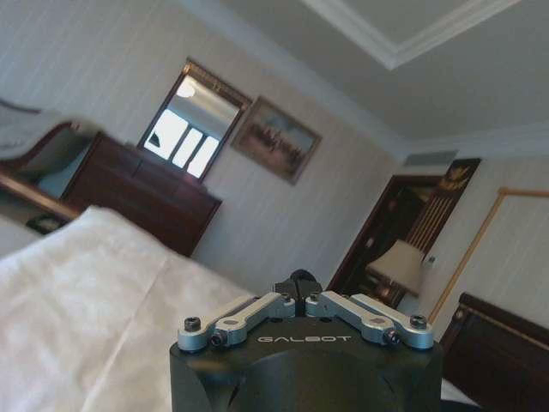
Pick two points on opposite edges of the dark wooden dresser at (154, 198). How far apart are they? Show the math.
Actual size ≈ 113.3 cm
Edge pixels: (79, 166), (209, 223)
Size in the image = √((209 - 79)² + (223 - 166)²) = 142 px
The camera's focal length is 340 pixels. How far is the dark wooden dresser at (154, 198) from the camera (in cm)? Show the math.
Distance = focal length × actual size / size in the image = 340 × 113.3 / 142 = 271.3 cm
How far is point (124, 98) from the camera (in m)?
3.129
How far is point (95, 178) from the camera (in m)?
2.744
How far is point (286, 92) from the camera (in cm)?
346.9
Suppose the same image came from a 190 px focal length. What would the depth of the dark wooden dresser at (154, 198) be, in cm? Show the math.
Distance = focal length × actual size / size in the image = 190 × 113.3 / 142 = 151.6 cm
